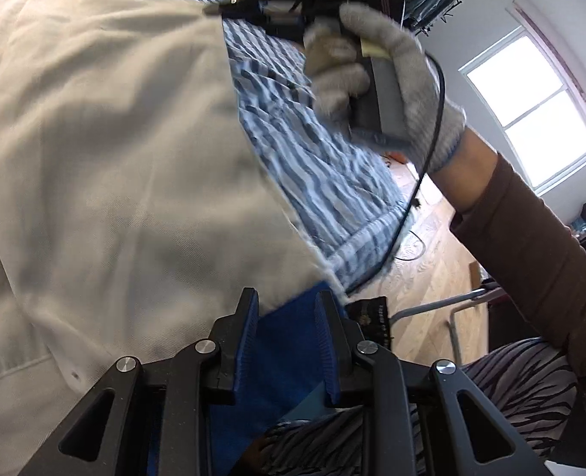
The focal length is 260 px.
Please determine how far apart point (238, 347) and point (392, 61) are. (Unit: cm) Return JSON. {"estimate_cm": 19.2}
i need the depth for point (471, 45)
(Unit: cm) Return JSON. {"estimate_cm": 192.4}
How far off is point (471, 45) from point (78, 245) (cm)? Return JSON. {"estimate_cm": 371.6}
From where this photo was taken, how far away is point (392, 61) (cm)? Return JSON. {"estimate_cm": 14.3}
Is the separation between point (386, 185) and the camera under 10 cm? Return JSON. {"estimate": false}
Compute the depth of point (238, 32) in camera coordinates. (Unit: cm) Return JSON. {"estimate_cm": 27.3}
